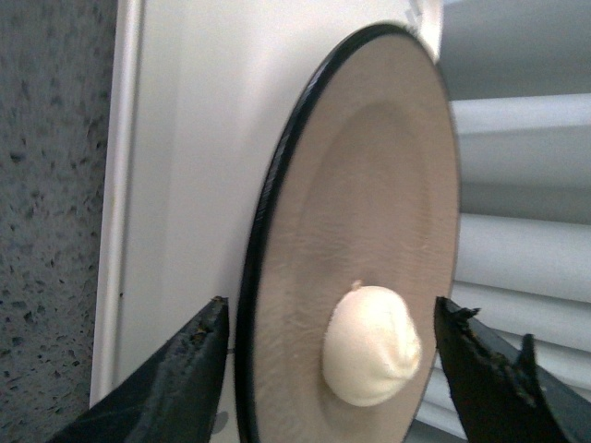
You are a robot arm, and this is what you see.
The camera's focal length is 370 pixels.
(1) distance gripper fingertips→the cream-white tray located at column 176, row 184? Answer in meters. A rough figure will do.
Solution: 0.06 meters
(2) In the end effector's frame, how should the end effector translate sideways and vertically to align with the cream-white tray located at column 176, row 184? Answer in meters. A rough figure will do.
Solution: Left by 0.05 meters, then up by 0.02 meters
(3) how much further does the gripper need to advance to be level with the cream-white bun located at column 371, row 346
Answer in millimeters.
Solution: 37 millimeters
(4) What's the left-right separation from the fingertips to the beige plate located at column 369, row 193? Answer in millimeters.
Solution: Right by 31 millimeters
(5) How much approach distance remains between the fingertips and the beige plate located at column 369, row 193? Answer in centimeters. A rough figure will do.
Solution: 10 centimeters
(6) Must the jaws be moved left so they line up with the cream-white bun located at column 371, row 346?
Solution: No
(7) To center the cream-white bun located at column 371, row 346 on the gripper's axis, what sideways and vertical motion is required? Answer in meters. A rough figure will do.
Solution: Right by 0.03 meters, then down by 0.06 meters
